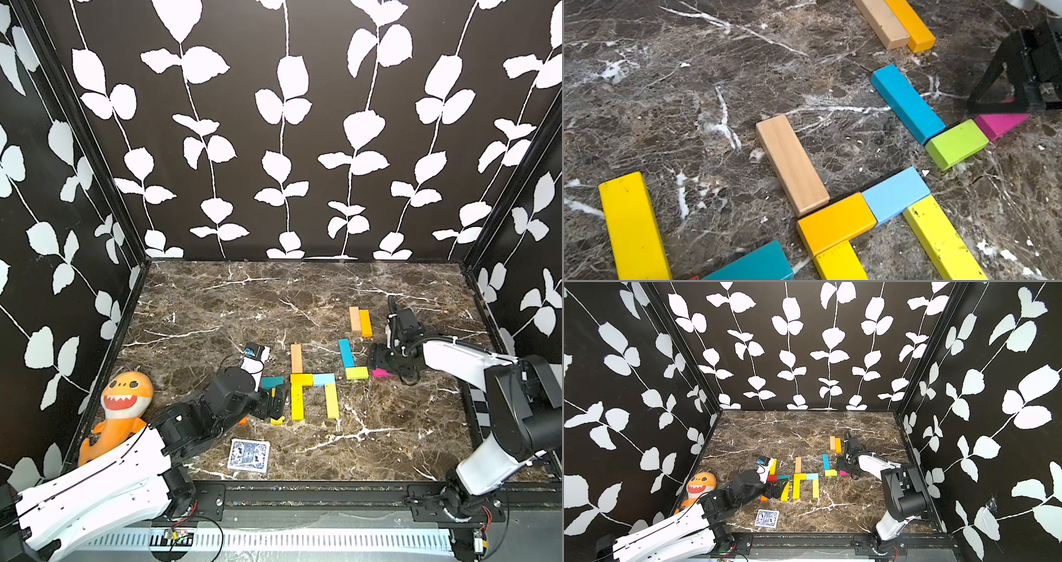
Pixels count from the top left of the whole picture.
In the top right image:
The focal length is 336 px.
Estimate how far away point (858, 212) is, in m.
0.279
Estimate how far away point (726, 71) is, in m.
0.343
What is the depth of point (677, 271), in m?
0.247
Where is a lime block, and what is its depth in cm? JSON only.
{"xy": [956, 142], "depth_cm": 33.3}
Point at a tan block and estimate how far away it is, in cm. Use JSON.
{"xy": [791, 166], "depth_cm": 29.0}
